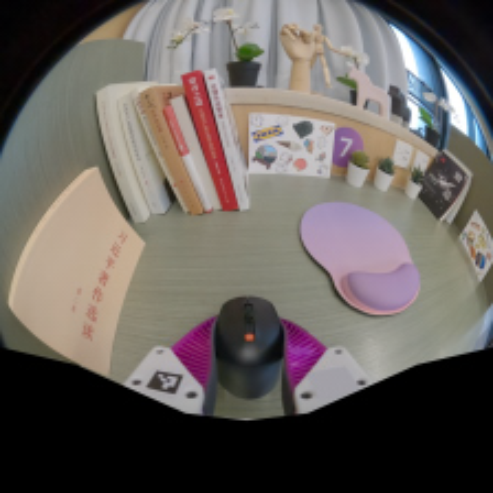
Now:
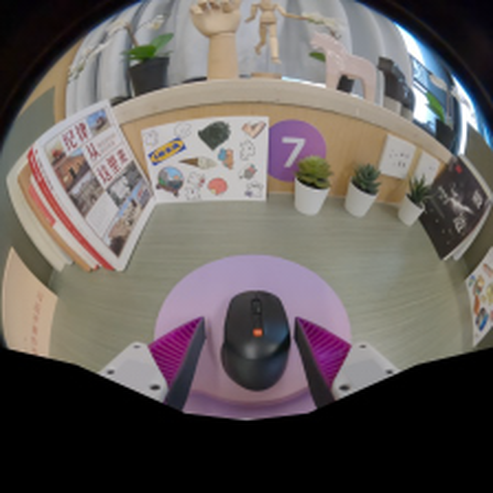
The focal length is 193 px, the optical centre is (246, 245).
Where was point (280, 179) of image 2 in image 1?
[336, 164]
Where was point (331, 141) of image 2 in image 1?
[366, 142]
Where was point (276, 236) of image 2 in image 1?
[345, 196]
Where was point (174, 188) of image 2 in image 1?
[268, 162]
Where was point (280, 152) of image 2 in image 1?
[339, 146]
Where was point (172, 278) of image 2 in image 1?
[296, 213]
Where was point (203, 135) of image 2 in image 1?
[296, 127]
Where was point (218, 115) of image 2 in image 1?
[306, 116]
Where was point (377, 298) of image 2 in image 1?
[408, 230]
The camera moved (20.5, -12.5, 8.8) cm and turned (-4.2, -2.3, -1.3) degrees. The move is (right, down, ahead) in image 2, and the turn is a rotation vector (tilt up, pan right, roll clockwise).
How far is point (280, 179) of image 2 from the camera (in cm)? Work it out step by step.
Same point in image 1: (336, 164)
Lens distortion: too large to triangulate
Depth by eye ≈ 33.1 cm
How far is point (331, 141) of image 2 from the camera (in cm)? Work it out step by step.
Same point in image 1: (366, 142)
Lens distortion: too large to triangulate
Depth by eye ≈ 26.8 cm
